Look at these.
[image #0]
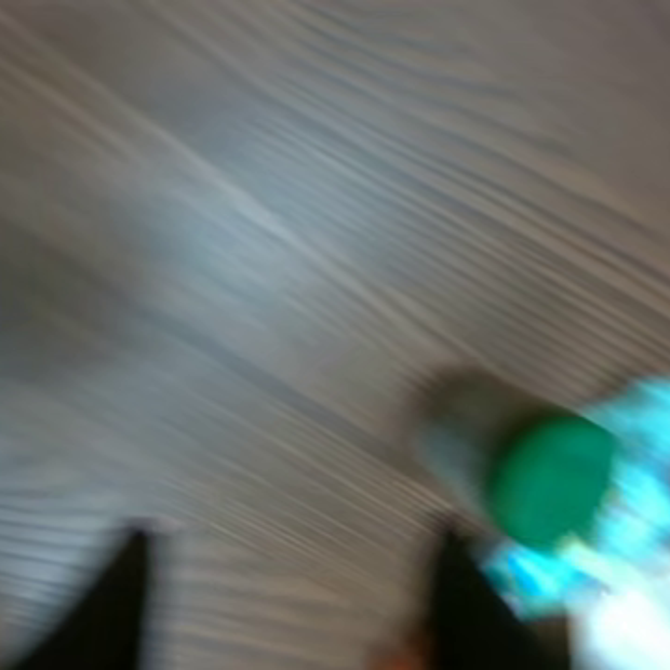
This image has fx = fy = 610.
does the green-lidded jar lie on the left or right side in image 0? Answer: right
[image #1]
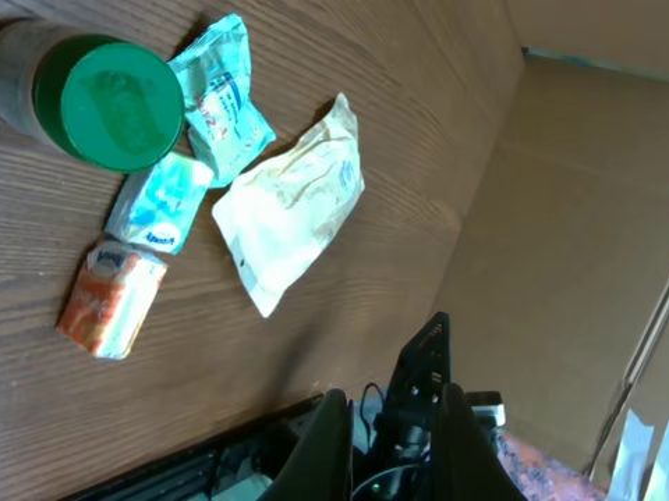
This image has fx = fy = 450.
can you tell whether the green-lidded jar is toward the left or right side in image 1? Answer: left
